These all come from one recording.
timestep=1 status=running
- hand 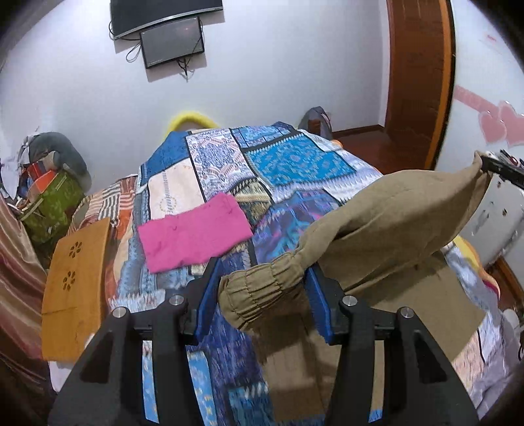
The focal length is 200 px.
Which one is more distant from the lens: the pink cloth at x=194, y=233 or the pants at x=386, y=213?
The pink cloth
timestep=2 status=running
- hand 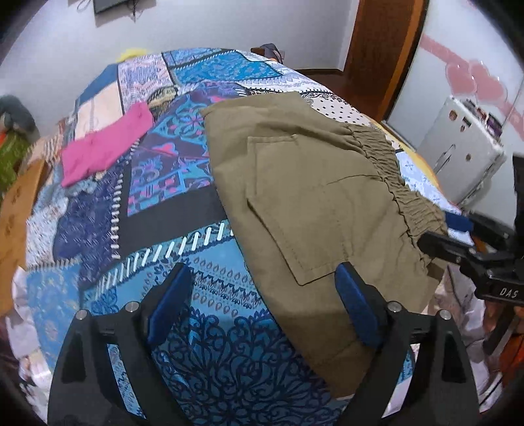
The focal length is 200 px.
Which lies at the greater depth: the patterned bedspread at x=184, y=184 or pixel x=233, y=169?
The patterned bedspread at x=184, y=184
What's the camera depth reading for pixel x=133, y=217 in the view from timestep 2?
153 millimetres
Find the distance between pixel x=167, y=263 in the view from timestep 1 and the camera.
403 millimetres
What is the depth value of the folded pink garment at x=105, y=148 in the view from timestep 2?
321 millimetres
